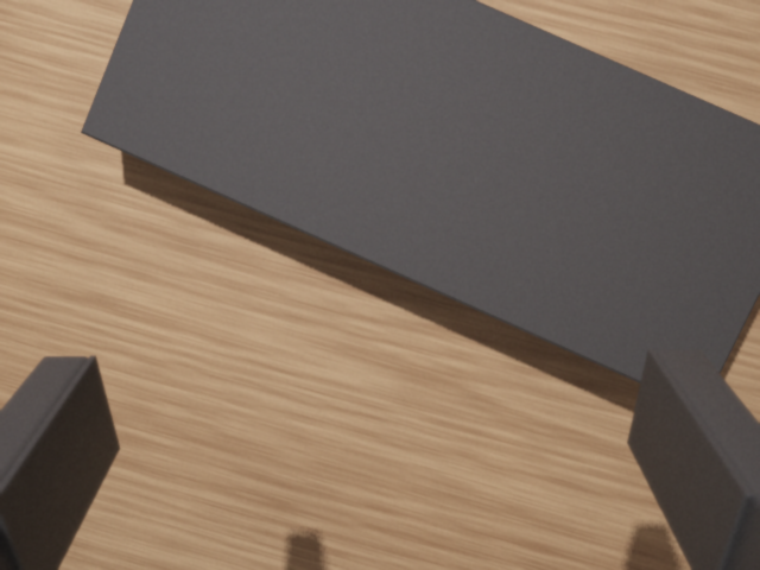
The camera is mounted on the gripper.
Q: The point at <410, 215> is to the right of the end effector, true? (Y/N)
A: Y
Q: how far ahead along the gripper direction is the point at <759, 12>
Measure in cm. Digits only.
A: 14.4
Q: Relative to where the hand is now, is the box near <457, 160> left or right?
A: right
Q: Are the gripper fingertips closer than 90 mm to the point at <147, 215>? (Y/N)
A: N
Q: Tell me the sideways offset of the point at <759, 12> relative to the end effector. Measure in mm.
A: 130 right
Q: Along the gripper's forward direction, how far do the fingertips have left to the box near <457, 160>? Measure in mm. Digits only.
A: 101
